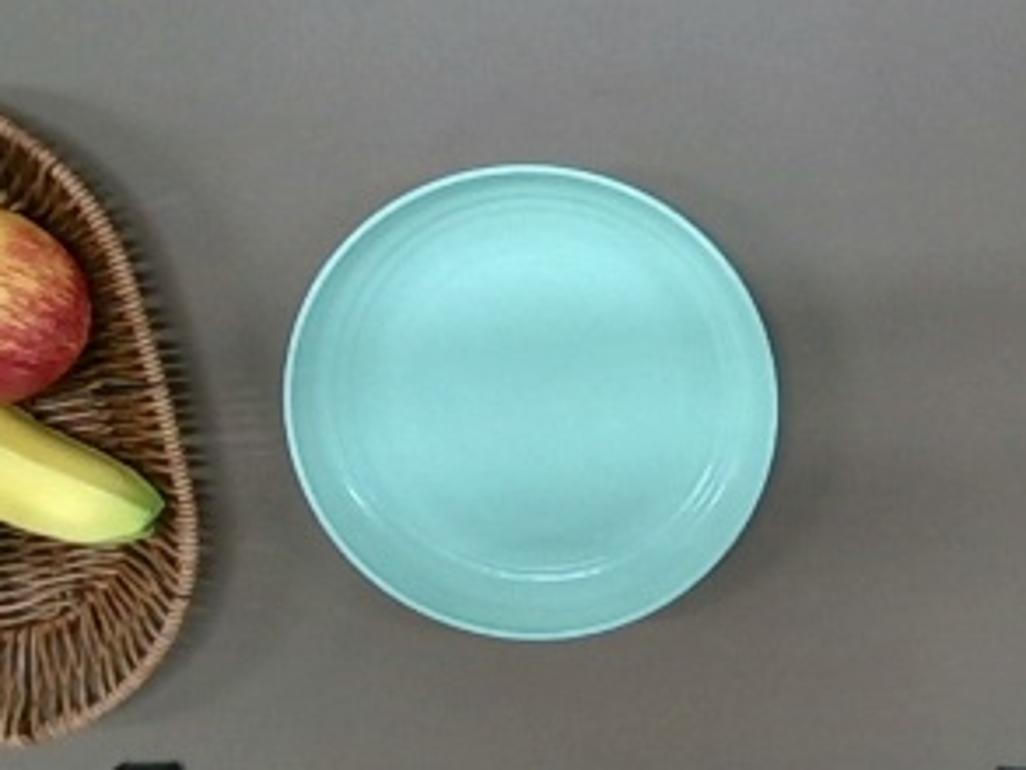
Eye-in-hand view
[request] Is the plate seen at (x=527, y=400)'s width under 8.3 cm?
1. Yes 2. No
[reply] 2
